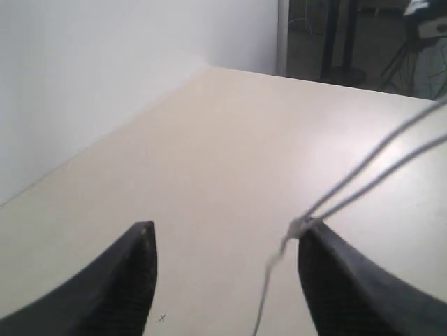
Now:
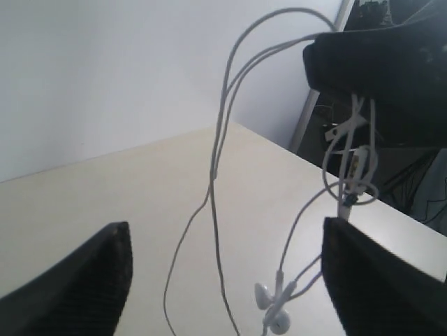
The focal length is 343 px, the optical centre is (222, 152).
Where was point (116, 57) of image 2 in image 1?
[56, 38]
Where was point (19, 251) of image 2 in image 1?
[37, 271]
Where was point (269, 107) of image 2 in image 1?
[242, 37]
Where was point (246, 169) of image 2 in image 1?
[238, 110]
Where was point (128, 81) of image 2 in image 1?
[81, 60]
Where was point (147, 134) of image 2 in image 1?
[124, 109]
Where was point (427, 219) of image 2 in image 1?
[432, 96]
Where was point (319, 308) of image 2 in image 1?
[352, 223]
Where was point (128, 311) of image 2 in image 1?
[164, 292]
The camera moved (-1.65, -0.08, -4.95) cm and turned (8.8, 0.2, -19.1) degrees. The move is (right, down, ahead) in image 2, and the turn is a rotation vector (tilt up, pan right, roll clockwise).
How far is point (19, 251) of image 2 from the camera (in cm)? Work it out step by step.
In image 1: (37, 271)
Lens distortion: small
Without the rotation = (37, 271) rotated by (-8.8, -0.2, 19.1) degrees = (-14, 260)
Shift in x = -14 - 19 = -33 px
Pixels from centre = -14 - 222 = -236 px
Depth = (focal length * move right - pixels from centre * move ahead) / shift = (343 * (-1.65) - (-236) * (-4.95)) / (-33) = (-565.95 - 1168.2) / (-33) = -1734.15 / (-33) = 52.6 cm
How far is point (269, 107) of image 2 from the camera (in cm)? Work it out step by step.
In image 1: (242, 37)
Lens distortion: small
Without the rotation = (242, 37) rotated by (-8.8, -0.2, 19.1) degrees = (267, 104)
Shift in y = 104 - 107 = -3 px, too small to triangulate
Estimated depth: about 130.9 cm
